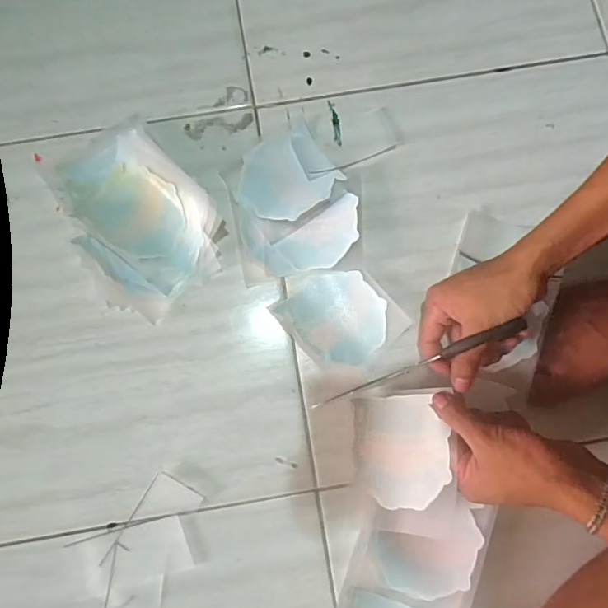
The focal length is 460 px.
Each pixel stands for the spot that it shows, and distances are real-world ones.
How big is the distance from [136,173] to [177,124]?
0.07 metres

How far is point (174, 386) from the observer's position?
1.472ft

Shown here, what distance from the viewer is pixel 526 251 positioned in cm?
37.0

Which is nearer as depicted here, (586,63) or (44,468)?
(44,468)

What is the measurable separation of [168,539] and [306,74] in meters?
0.49

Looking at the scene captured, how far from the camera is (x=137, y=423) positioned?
44.1cm

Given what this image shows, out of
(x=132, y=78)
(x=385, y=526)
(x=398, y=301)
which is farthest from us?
(x=132, y=78)

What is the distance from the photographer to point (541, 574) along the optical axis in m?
0.42

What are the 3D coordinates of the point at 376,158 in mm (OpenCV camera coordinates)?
(76, -154, 489)

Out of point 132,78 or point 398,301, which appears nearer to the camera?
point 398,301

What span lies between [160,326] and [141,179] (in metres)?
0.15

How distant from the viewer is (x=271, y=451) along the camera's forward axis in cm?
43.8

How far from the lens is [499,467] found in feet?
1.13

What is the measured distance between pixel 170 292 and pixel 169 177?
0.11m

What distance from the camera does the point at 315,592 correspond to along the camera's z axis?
0.42m

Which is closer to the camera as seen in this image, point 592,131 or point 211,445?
point 211,445

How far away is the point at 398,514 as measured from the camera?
415mm

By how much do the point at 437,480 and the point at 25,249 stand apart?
45.9 cm

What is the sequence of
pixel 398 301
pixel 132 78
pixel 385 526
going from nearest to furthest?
pixel 385 526 < pixel 398 301 < pixel 132 78

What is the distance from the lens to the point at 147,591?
418 millimetres

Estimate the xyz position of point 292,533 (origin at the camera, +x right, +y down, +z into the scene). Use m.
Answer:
(-0.011, 0.212, 0.428)

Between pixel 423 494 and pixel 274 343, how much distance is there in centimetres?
19.0

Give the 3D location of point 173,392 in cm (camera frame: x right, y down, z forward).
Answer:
(-12.6, 8.6, 44.8)
